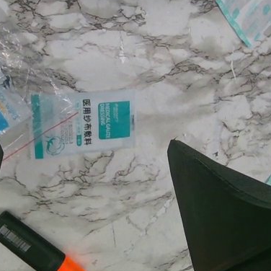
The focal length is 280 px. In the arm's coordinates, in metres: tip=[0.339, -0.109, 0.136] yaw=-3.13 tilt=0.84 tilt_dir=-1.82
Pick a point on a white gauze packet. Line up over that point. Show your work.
White gauze packet: at (85, 123)
Spot straight below the gripper: (56, 123)
Error right in the picture ≈ 0.027 m
Error up in the picture ≈ -0.001 m
Picture right, in the arm's axes = (cos(yaw), sin(yaw)) = (cos(-3.13), sin(-3.13)) = (-1.000, -0.012)
Picture up, in the arm's axes = (-sin(yaw), cos(yaw)) = (0.012, -1.000)
Move = error right × picture right + error up × picture up = 0.027 × (-1.000, -0.012) + (-0.001) × (0.012, -1.000) = (-0.027, 0.001) m
Goal = tip + move = (0.339, -0.109) + (-0.027, 0.001) = (0.312, -0.108) m
Length of the move = √((-0.027)² + 0.001²) = 0.027 m
Lined up already (within 0.02 m)? 0.027 ≥ 0.02, so no
